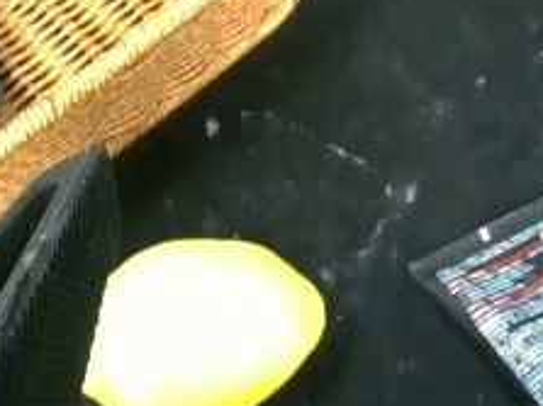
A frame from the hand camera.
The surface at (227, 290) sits 27 centimetres from the camera.
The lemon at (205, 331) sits 26 centimetres from the camera.
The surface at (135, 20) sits 35 centimetres from the camera.
